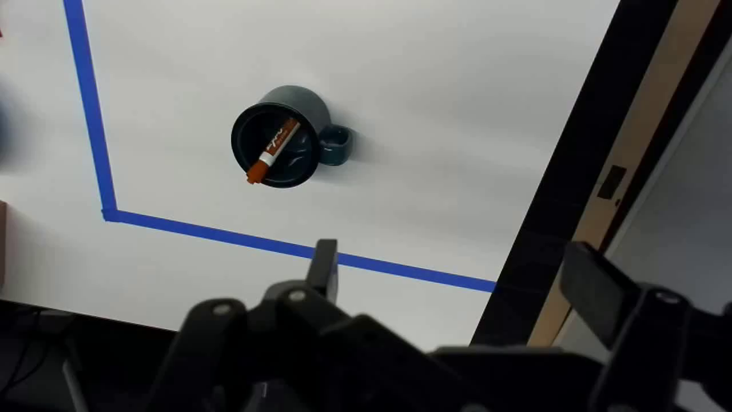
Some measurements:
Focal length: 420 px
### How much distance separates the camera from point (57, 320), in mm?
1193 mm.

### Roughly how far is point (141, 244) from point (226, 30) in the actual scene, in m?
0.395 m.

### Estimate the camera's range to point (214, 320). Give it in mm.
103 mm.

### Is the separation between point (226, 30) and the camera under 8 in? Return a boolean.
False

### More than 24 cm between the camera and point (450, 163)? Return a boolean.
True

